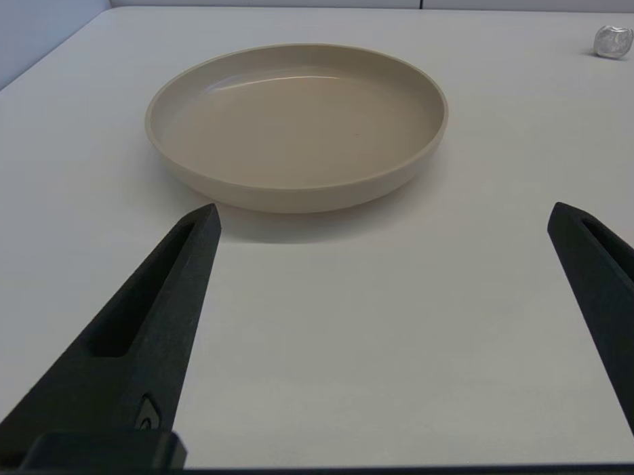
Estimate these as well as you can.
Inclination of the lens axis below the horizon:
44°
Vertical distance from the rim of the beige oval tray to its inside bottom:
28 mm
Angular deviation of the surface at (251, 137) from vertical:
88°
